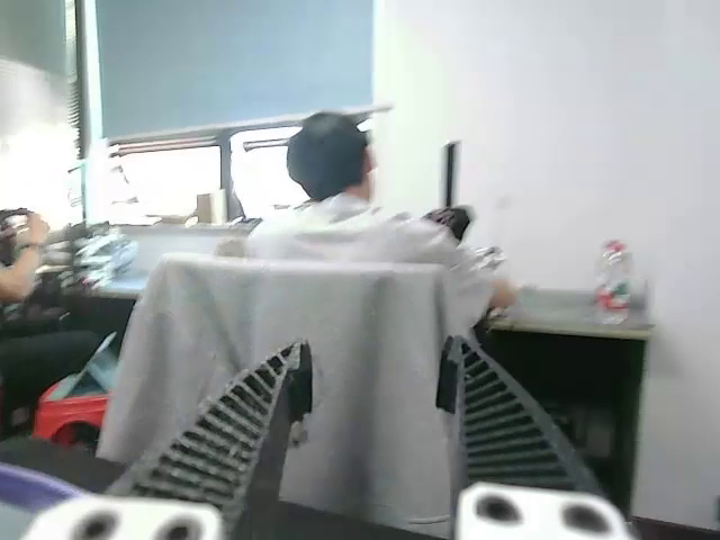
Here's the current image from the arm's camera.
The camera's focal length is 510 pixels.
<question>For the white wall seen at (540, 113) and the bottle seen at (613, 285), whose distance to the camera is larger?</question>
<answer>The white wall.</answer>
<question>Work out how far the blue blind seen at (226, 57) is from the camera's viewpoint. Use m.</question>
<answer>Around 2.91 metres.</answer>
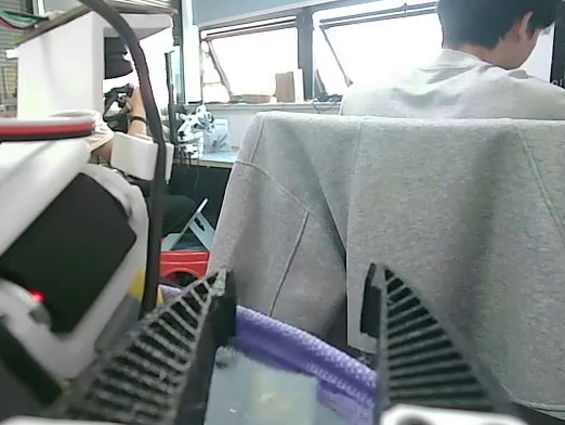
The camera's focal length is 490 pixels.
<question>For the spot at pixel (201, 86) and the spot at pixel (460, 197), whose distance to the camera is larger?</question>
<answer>The spot at pixel (201, 86).</answer>
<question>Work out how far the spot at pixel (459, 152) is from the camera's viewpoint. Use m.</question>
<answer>Around 0.63 metres.</answer>
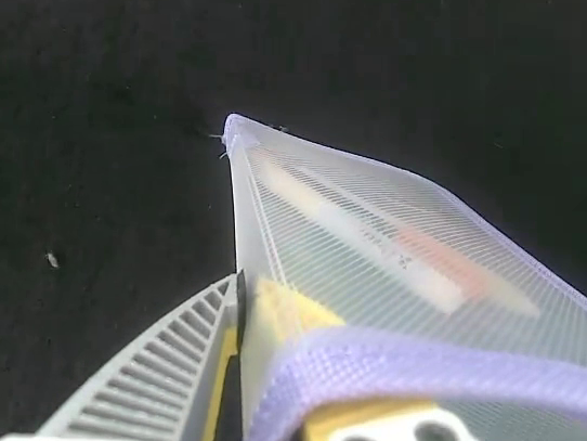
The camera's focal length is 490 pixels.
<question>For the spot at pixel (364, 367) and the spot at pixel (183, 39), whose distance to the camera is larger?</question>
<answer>The spot at pixel (183, 39).</answer>
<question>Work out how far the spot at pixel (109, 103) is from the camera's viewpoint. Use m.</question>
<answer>Around 0.26 metres.</answer>
